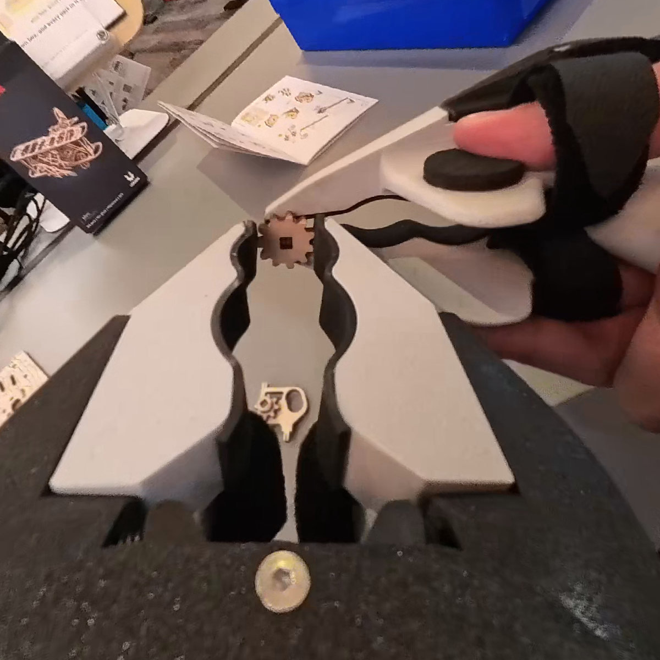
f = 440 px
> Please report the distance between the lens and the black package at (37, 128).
40.6 cm
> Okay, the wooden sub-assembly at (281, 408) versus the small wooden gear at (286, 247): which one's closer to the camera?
The small wooden gear
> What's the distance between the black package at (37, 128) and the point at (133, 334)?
46.3 cm
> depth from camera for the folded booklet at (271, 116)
44.1 cm
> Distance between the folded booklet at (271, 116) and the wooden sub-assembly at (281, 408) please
32.9 cm
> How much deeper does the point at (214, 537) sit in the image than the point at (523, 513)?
17.3 cm
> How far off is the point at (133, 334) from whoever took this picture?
8.8 cm
